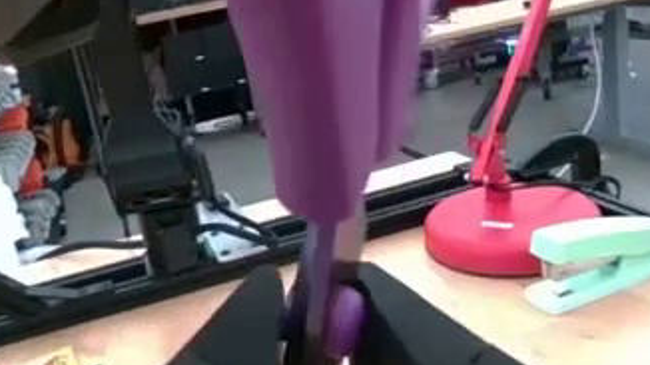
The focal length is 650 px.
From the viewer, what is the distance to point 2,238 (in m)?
1.902

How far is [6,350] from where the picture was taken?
1.736 feet

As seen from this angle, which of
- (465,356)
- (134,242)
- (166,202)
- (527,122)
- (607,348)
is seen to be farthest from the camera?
(527,122)

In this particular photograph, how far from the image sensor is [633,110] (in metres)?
3.636

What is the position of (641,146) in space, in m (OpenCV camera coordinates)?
(1.403, -0.161, 3.074)

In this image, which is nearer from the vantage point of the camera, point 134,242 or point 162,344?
point 162,344

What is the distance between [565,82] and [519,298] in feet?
13.236

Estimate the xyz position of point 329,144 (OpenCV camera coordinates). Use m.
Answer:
(0.000, -0.004, 0.064)

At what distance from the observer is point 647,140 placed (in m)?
3.122

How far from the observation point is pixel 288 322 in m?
0.085

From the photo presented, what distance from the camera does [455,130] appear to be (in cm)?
383.5

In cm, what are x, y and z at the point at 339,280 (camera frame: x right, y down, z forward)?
(0.2, 1.3, 8.6)

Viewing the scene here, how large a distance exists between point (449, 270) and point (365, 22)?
0.520 meters

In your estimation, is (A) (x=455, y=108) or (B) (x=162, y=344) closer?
(B) (x=162, y=344)

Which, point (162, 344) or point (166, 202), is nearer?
point (162, 344)

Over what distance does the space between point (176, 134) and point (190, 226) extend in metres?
0.094

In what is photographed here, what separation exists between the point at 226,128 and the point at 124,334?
385.7cm

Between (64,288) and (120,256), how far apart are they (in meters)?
0.075

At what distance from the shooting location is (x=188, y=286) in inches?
22.96

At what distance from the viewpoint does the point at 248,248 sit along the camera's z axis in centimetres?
60.5

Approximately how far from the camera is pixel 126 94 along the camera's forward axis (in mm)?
511

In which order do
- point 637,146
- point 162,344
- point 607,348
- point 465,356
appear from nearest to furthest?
1. point 465,356
2. point 607,348
3. point 162,344
4. point 637,146

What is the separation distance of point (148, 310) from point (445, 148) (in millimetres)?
3099
